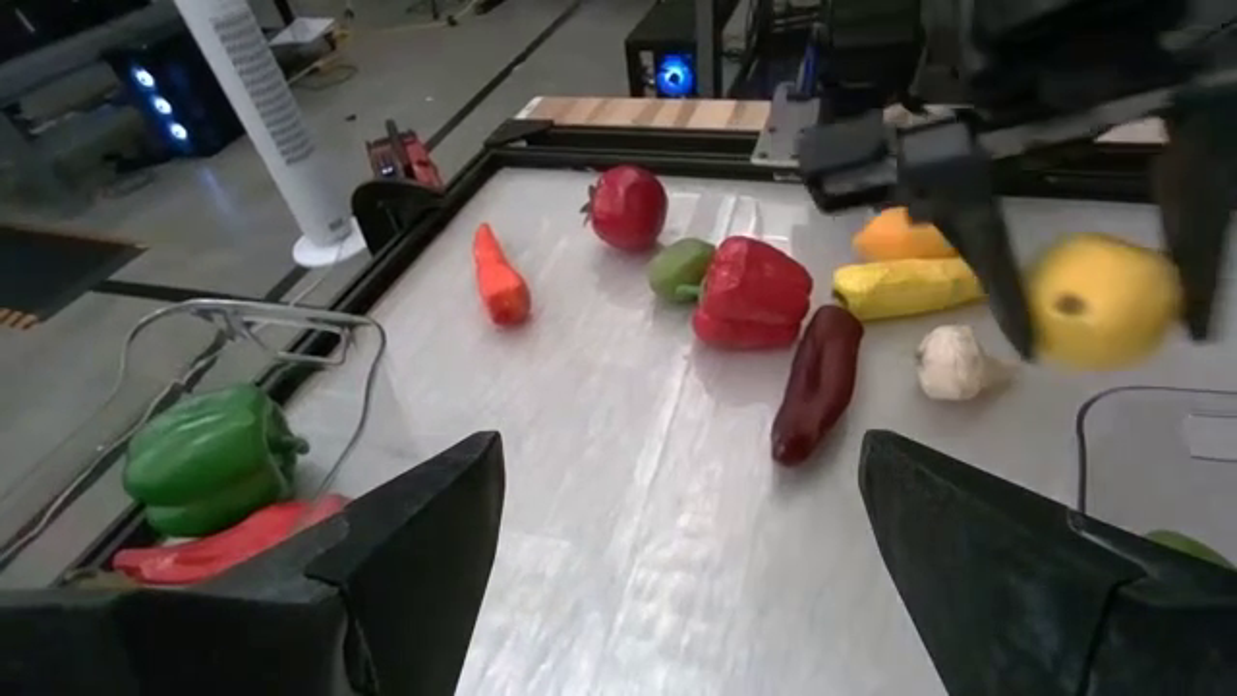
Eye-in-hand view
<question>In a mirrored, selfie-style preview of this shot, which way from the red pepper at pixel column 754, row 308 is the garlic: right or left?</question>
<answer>Left.</answer>
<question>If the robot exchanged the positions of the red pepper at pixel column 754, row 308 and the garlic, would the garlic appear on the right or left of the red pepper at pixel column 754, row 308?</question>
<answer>Left.</answer>
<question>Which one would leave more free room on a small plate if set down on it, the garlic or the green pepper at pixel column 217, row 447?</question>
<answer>The garlic.</answer>
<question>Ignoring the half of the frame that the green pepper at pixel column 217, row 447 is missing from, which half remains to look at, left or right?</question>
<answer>Left.</answer>
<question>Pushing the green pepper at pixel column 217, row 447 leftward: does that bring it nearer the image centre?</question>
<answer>No.</answer>
